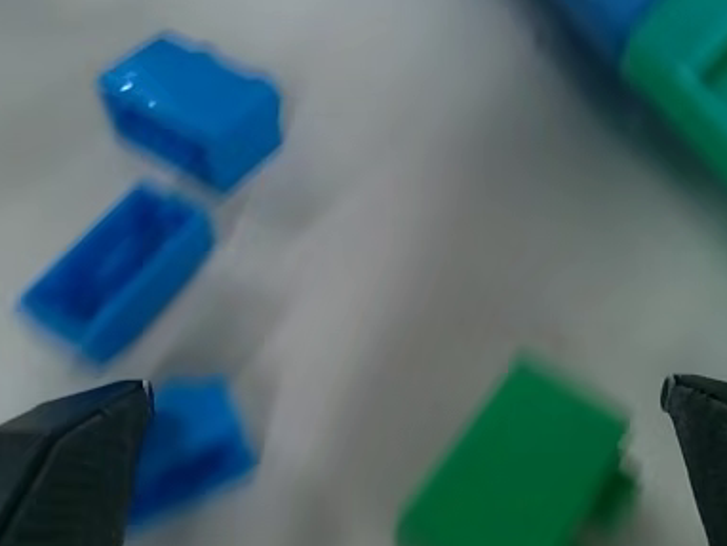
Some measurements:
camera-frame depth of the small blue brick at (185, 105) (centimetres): 14.6
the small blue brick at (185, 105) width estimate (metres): 0.023
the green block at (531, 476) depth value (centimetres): 10.2
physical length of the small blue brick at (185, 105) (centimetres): 3.5
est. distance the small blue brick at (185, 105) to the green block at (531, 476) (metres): 0.097
